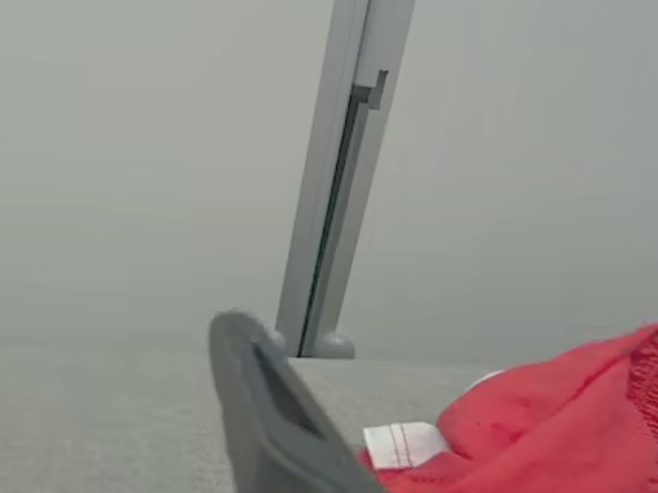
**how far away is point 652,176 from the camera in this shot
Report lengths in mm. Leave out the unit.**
839

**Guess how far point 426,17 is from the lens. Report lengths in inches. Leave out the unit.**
28.2

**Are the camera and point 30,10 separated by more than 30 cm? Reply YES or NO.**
YES

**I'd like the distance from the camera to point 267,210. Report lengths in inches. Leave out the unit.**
29.0

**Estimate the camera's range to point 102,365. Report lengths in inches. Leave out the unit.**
16.5

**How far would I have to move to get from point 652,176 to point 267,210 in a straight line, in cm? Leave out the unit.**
36.7

